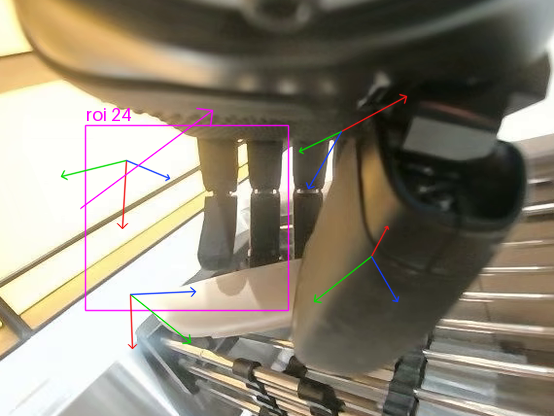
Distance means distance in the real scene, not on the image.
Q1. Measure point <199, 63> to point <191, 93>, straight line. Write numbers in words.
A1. twelve millimetres

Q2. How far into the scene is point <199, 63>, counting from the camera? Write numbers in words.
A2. sixty-three millimetres

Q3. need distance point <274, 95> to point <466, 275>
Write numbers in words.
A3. fifty-four millimetres

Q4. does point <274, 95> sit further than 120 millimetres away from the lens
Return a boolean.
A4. false

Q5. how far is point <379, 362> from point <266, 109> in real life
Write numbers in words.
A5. seventy-five millimetres

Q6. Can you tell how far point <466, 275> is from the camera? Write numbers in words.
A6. fifty-six millimetres

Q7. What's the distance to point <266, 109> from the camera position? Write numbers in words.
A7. seventy millimetres

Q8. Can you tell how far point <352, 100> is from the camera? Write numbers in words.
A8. sixty-four millimetres

